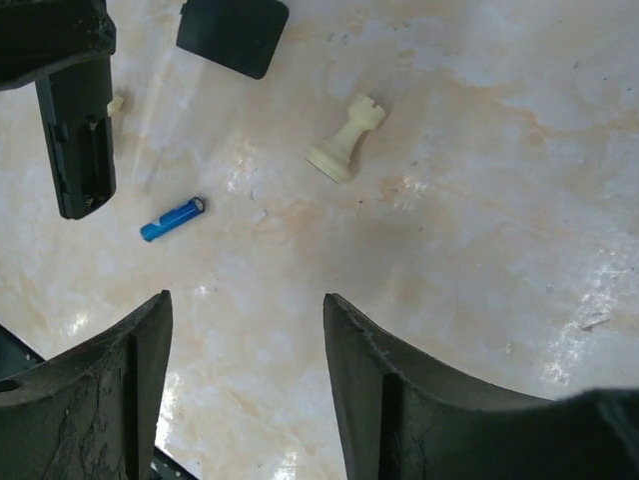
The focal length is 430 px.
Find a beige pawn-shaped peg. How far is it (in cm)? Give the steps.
Location: (327, 155)
Opposite edges: (322, 171), (375, 104)
Size in pixels = sqrt((375 - 322)^2 + (171 - 104)^2) = 85 px
Physical size ≈ 3.8 cm
Depth = focal length * physical size / size in pixels = 430 * 3.8 / 85 = 19.2 cm
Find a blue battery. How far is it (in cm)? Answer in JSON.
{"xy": [192, 209], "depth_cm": 24.3}
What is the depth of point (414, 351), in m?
0.095
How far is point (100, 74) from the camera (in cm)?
19.6
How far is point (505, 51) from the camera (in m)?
0.176
